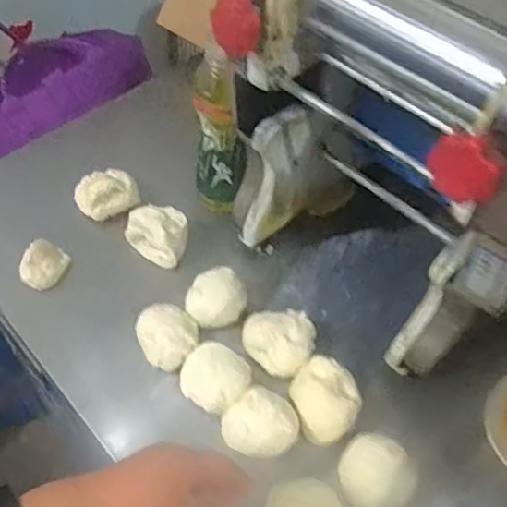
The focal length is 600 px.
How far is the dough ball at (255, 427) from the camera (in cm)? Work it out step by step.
Edges: (220, 422), (299, 422)
Physical size ≈ 7.7 cm
Size in pixels = 299 - 220 = 79 px
Depth = focal length * physical size / size in pixels = 600 * 7.7 / 79 = 58.5 cm
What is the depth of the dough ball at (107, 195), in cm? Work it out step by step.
Edges: (73, 198), (140, 198)
Physical size ≈ 8.5 cm
Size in pixels = 140 - 73 = 67 px
Depth = focal length * physical size / size in pixels = 600 * 8.5 / 67 = 76.1 cm
